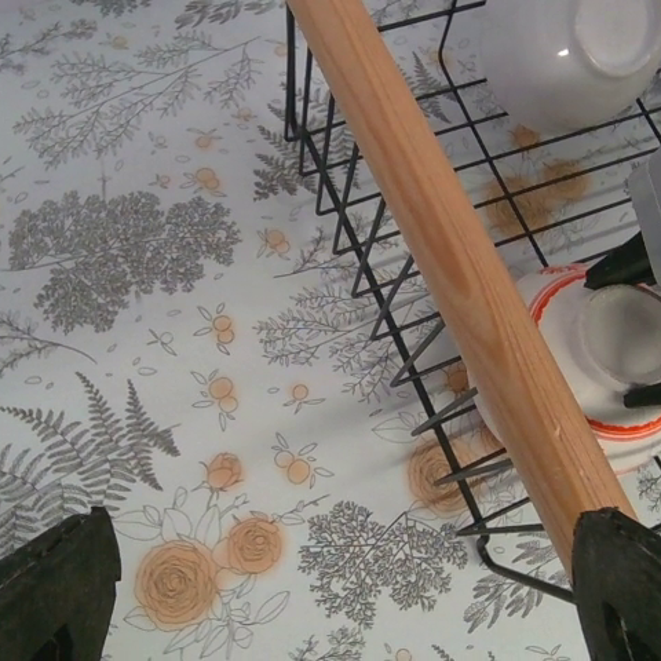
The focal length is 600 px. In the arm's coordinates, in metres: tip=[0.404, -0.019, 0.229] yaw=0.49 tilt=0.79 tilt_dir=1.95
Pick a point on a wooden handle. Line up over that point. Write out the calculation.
Wooden handle: at (550, 441)
Where the gripper would land: (301, 545)
Error right in the image ≈ 0.049 m
Error up in the image ≈ 0.022 m
Image right, in the arm's axes = (cos(yaw), sin(yaw)) = (cos(0.49), sin(0.49)) = (0.882, 0.471)
Image up, in the arm's axes = (-sin(yaw), cos(yaw)) = (-0.471, 0.882)
Move = error right × image right + error up × image up = 0.049 × (0.882, 0.471) + 0.022 × (-0.471, 0.882) = (0.033, 0.042) m
Target = tip + move = (0.404, -0.019) + (0.033, 0.042) = (0.437, 0.023) m
Length of the move = √(0.033² + 0.042²) = 0.053 m
Lined up before the move (within 0.02 m)? 0.053 ≥ 0.02, so no
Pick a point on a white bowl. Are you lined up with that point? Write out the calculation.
White bowl: at (574, 51)
Where the gripper would land: (301, 545)
Error right in the image ≈ 0.143 m
Error up in the image ≈ 0.248 m
Image right, in the arm's axes = (cos(yaw), sin(yaw)) = (cos(0.49), sin(0.49)) = (0.882, 0.471)
Image up, in the arm's axes = (-sin(yaw), cos(yaw)) = (-0.471, 0.882)
Move = error right × image right + error up × image up = 0.143 × (0.882, 0.471) + 0.248 × (-0.471, 0.882) = (0.009, 0.286) m
Target = tip + move = (0.404, -0.019) + (0.009, 0.286) = (0.413, 0.267) m
Length of the move = √(0.009² + 0.286²) = 0.286 m
Lined up (within 0.02 m)? 0.286 ≥ 0.02, so no
